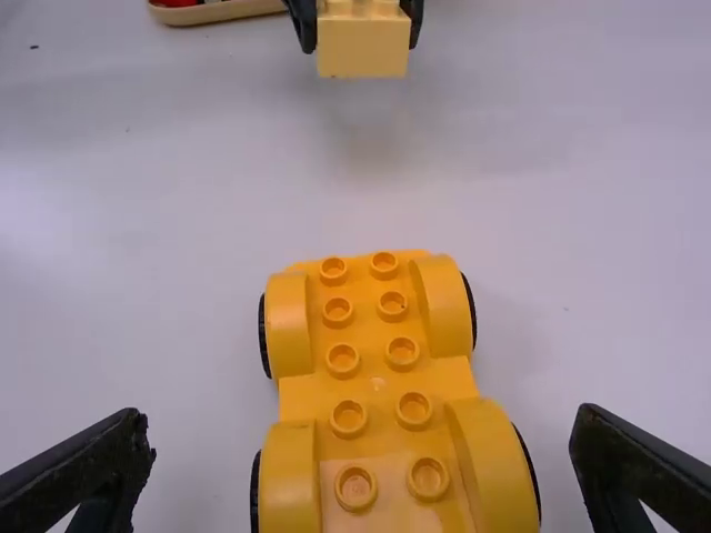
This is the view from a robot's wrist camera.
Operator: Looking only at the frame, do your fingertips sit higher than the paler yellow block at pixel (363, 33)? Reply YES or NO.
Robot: NO.
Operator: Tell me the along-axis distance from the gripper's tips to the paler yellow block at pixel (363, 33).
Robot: 9.6 cm.
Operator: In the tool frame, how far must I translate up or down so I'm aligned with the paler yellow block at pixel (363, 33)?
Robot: Up 8.1 cm.
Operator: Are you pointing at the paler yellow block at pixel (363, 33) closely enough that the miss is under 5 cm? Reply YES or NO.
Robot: NO.
